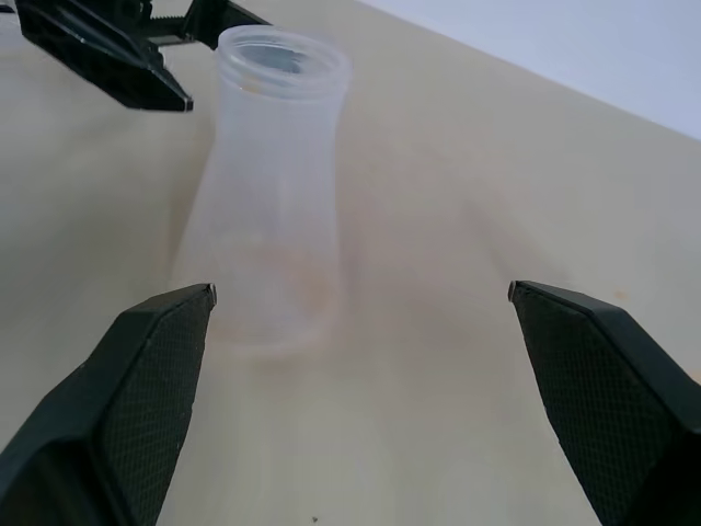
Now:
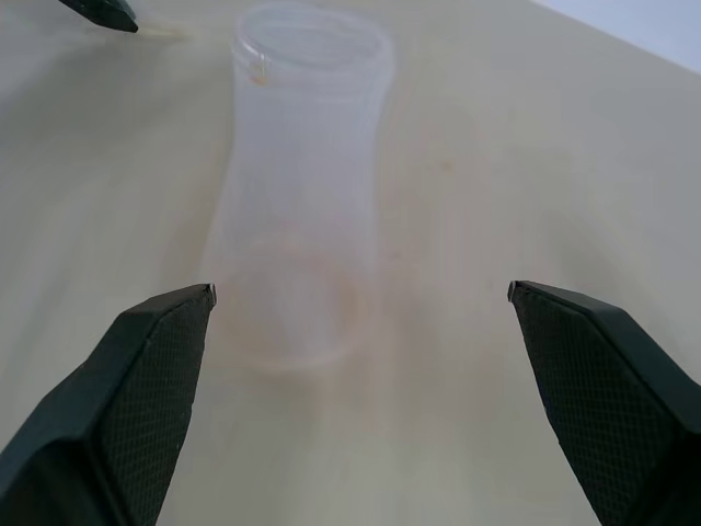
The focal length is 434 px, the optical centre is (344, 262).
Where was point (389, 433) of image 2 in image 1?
[349, 402]
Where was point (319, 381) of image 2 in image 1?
[279, 370]
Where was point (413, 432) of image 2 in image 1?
[369, 398]
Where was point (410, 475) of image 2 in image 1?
[373, 433]
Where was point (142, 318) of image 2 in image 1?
on the gripper
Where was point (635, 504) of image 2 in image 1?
on the gripper
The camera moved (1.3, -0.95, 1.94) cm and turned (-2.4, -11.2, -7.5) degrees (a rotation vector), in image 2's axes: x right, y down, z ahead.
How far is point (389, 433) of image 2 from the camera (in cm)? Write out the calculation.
Match in image 1: (349, 402)
Lens distortion: small
Without the rotation = (349, 402) rotated by (2.4, 11.2, 7.5) degrees = (417, 389)
Parallax in y = 389 - 433 = -44 px
Pixels from centre = 389 - 262 = 127 px
Depth = (focal length * move down - pixels from centre * move ahead) / parallax = (434 * (-0.95) - 127 * 1.94) / (-44) = (-412.3 - 246.38) / (-44) = -658.68 / (-44) = 15.0 cm
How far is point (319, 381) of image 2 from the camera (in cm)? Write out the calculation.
Match in image 1: (279, 370)
Lens distortion: small
Without the rotation = (279, 370) rotated by (2.4, 11.2, 7.5) degrees = (352, 346)
Parallax in y = 346 - 381 = -35 px
Pixels from centre = 346 - 262 = 84 px
Depth = (focal length * move down - pixels from centre * move ahead) / parallax = (434 * (-0.95) - 84 * 1.94) / (-35) = (-412.3 - 162.96) / (-35) = -575.26 / (-35) = 16.4 cm
